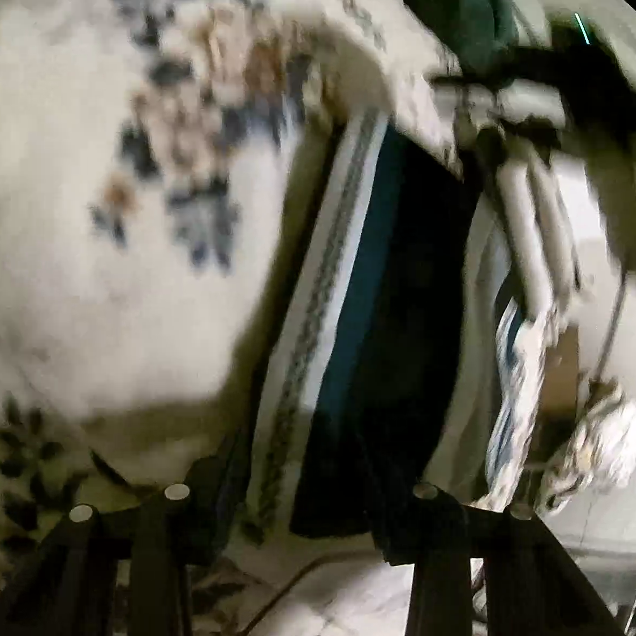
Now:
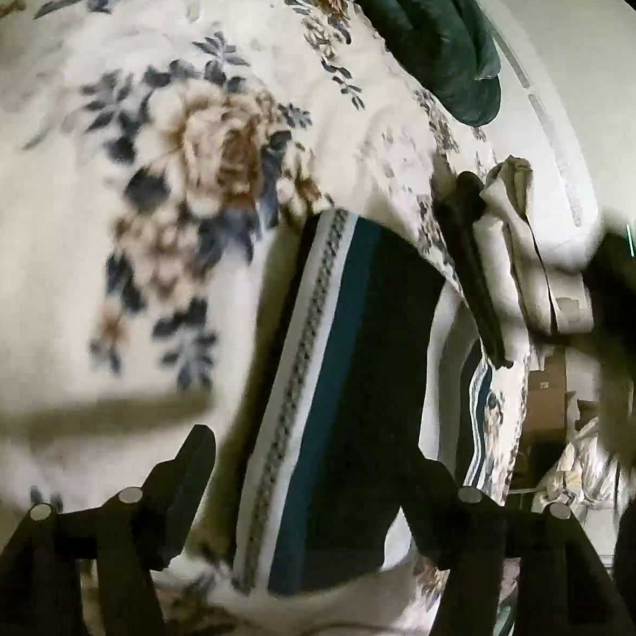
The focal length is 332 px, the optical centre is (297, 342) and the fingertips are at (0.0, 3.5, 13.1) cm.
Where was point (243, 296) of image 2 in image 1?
[269, 182]
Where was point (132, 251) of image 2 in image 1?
[150, 126]
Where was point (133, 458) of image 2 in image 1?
[131, 346]
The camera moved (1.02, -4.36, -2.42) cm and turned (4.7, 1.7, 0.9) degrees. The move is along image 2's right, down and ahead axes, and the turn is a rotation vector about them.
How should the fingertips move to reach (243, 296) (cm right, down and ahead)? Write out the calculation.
In image 1: (269, 182)
Lens distortion: too large to triangulate
Depth ≈ 18.7 cm
Right of the camera = (x - centre x) * depth / focal length = (243 - 297) * 18.7 / 332 = -3.0 cm
Down from the camera = (y - centre y) * depth / focal length = (296 - 342) * 18.7 / 332 = -2.6 cm
Offset = (right, down, depth) - fingertips = (-3.0, -2.6, 18.7) - (0.0, 3.5, 13.1) = (-3.0, -6.1, 5.6) cm
If I closed now, would that point be between the fingertips? no
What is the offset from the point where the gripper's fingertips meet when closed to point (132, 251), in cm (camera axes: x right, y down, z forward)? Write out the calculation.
In image 1: (150, 126)
Lens distortion: too large to triangulate
Depth ≈ 14.4 cm
Right of the camera ≈ -8.1 cm
Down from the camera ≈ -4.5 cm
Offset = (right, down, depth) - fingertips = (-8.1, -4.5, 14.4) - (0.0, 3.5, 13.1) = (-8.1, -8.0, 1.3) cm
If I closed now, would that point be between the fingertips? no
